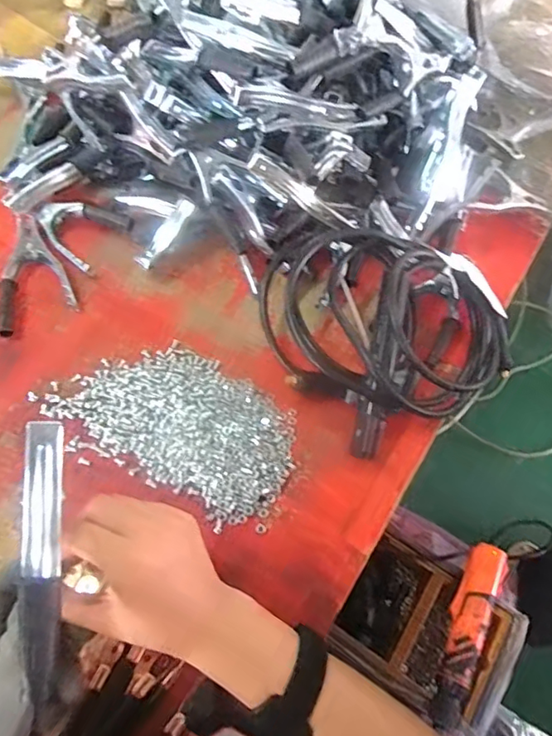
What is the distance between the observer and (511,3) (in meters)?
0.668

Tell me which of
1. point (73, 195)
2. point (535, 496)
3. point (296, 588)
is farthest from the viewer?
point (535, 496)

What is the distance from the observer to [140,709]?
415 mm

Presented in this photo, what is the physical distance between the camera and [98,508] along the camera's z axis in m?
0.339

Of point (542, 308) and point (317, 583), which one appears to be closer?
point (317, 583)

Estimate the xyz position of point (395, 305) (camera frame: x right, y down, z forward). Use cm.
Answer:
(12.0, -6.3, 54.2)

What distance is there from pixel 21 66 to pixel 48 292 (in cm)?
31.4

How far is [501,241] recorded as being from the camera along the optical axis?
2.203 feet

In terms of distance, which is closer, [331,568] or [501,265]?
[331,568]

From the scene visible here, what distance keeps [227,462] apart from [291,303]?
0.557 ft

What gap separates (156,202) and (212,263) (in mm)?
101

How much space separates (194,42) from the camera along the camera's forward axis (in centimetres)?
55.0

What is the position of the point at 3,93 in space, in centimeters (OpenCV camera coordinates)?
(-36.1, -36.4, 71.5)

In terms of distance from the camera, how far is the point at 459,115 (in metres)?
0.598

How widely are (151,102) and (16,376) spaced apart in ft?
1.023

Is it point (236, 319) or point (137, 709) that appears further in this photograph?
point (236, 319)

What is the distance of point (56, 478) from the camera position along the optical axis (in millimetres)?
322

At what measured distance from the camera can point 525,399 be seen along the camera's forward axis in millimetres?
1456

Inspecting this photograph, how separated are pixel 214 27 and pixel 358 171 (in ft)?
0.662

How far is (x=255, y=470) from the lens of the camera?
0.512 m

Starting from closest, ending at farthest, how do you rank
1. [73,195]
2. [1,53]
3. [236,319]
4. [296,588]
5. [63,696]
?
[63,696]
[296,588]
[236,319]
[73,195]
[1,53]

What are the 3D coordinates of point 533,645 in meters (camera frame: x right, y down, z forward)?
(0.608, 0.655, 1.275)

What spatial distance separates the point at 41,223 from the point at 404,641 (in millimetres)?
691
